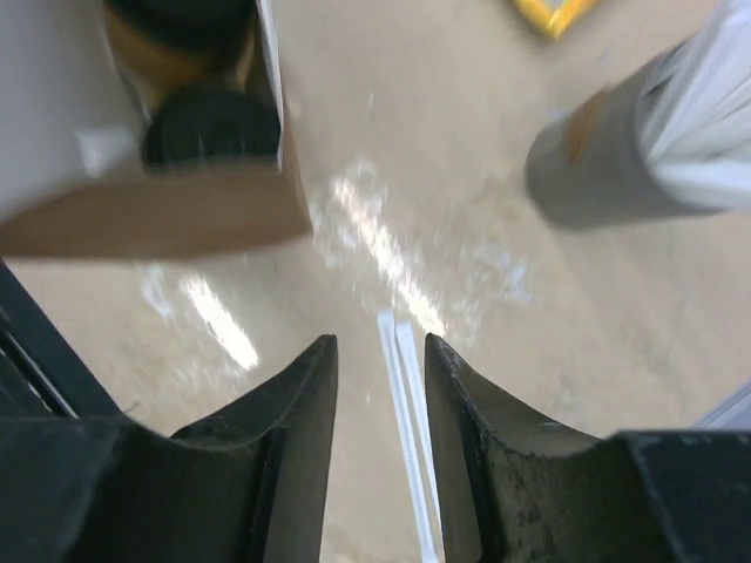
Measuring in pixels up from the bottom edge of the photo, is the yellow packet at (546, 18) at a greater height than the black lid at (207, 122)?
yes
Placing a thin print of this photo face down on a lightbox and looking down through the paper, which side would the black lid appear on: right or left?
right
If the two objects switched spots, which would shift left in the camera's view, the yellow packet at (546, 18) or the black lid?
the yellow packet
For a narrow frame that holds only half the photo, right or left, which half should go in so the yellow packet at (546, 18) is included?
right
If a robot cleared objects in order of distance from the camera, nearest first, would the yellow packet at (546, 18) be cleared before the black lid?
no
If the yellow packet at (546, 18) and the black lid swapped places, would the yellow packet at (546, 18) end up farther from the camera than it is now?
no
